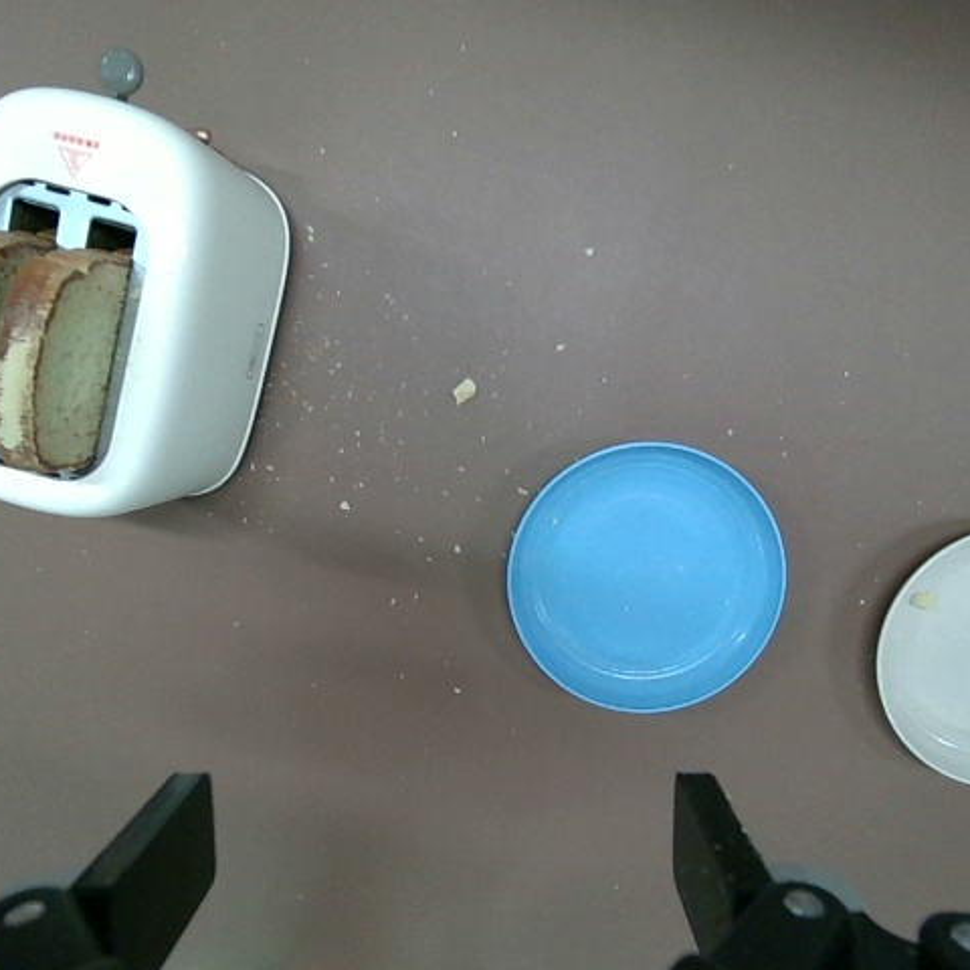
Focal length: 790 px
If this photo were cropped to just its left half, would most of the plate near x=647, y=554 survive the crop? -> No.
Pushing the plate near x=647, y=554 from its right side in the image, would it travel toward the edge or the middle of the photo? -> The middle.
